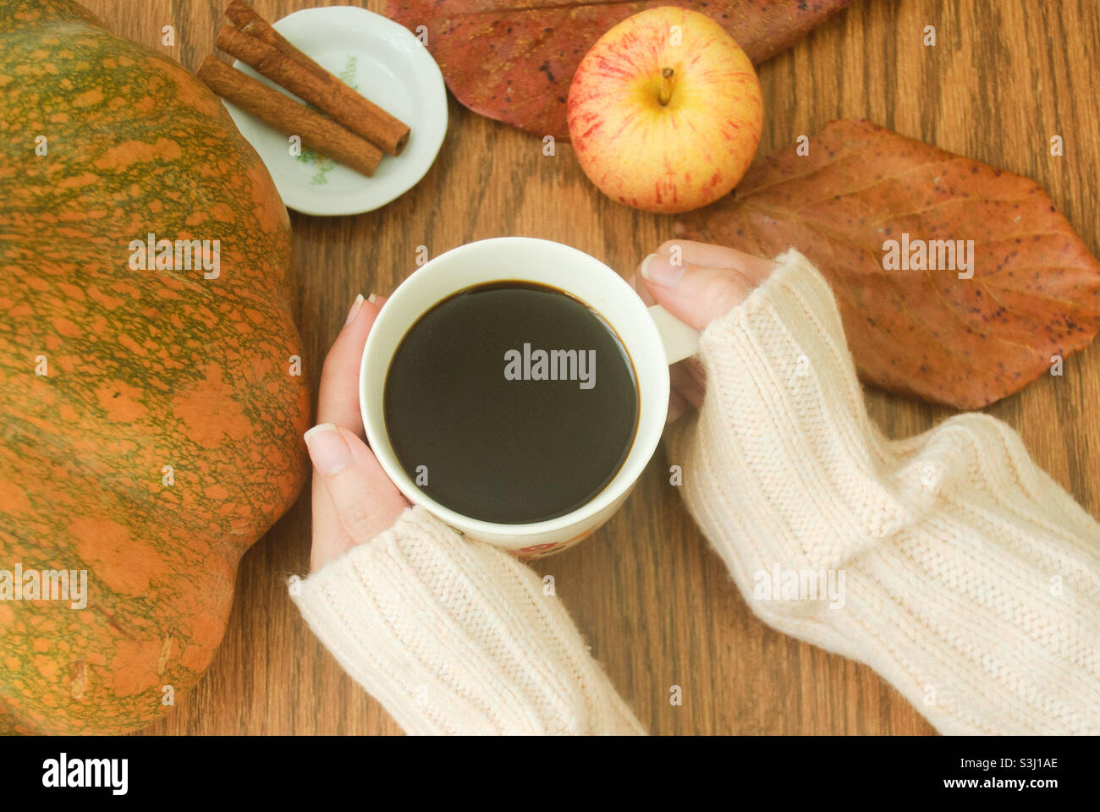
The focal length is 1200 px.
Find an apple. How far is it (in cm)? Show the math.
Position in the image: (666, 112)
Opposite edges: (655, 211), (674, 8)
Size in pixels = √((674 - 655)² + (211 - 8)²) = 204 px
Actual size ≈ 7.0 cm
Depth = focal length · actual size / size in pixels = 1200 · 7.0 / 204 = 41.2 cm
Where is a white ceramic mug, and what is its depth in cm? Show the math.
Position in the image: (573, 280)
Opposite edges: (398, 289), (656, 445)
Size in pixels = √((656 - 398)² + (445 - 289)²) = 301 px
Actual size ≈ 9.1 cm
Depth = focal length · actual size / size in pixels = 1200 · 9.1 / 301 = 36.3 cm
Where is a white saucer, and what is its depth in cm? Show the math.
Position in the image: (377, 80)
Opposite edges: (322, 212), (384, 17)
Size in pixels = √((384 - 322)² + (212 - 17)²) = 205 px
Actual size ≈ 7.6 cm
Depth = focal length · actual size / size in pixels = 1200 · 7.6 / 205 = 44.5 cm
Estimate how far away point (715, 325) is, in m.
0.381
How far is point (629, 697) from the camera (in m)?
0.419
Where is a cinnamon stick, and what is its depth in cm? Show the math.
Position in the image: (290, 116)
Opposite edges: (200, 68), (376, 164)
Size in pixels = √((376 - 200)² + (164 - 68)²) = 200 px
Actual size ≈ 7.2 cm
Depth = focal length · actual size / size in pixels = 1200 · 7.2 / 200 = 43.2 cm
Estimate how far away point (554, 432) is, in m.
0.372
